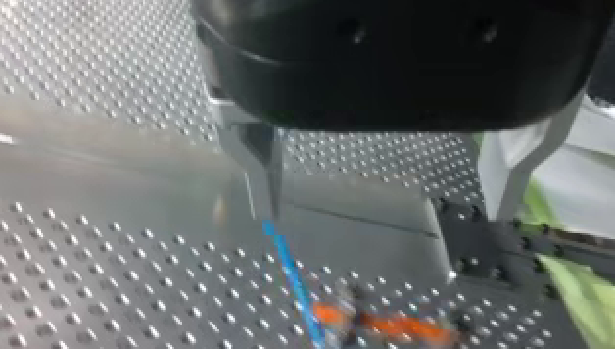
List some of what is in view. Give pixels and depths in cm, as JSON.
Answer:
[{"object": "orange-tabbed fork clip", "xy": [378, 328], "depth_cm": 36.5}]

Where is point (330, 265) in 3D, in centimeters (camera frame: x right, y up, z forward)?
(1.6, -6.3, 41.3)

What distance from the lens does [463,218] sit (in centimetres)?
50.7

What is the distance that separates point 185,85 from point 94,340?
32.0cm

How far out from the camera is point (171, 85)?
57.7 centimetres

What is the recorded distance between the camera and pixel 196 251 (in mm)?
391

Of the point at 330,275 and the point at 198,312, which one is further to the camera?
the point at 330,275

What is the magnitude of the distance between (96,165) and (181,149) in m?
0.070

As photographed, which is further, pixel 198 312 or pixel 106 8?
pixel 106 8

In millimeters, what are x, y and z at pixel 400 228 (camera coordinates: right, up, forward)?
(75, -44, 476)

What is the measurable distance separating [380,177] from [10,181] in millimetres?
293

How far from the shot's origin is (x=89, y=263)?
0.359 meters

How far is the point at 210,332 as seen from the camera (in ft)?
1.112

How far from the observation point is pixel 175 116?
1.742 ft

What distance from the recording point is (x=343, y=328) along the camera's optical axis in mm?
363

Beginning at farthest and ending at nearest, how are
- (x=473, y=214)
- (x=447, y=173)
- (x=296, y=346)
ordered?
(x=447, y=173) > (x=473, y=214) > (x=296, y=346)

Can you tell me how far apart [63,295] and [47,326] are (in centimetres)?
2.2

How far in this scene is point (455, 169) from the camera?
589 mm
